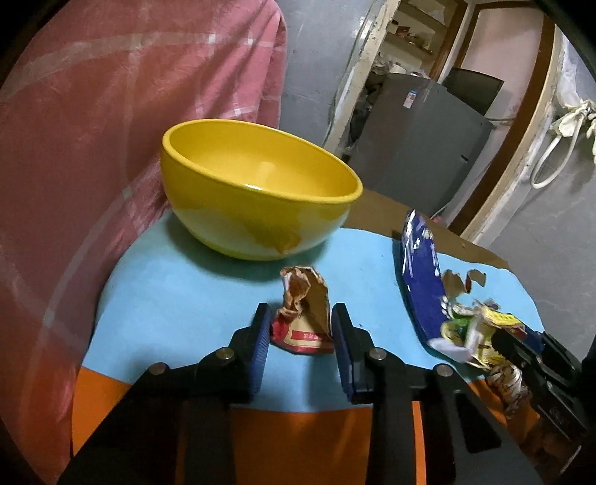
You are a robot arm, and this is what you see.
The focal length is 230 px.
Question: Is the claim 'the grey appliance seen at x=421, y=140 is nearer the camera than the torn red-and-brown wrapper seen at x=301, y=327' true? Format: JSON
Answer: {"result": "no"}

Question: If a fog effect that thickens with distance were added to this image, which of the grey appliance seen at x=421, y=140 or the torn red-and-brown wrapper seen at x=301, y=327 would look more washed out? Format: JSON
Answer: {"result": "the grey appliance"}

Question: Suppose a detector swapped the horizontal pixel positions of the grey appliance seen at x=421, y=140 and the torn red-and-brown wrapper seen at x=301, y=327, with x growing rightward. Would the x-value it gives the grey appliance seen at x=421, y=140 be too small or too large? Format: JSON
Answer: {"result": "too small"}

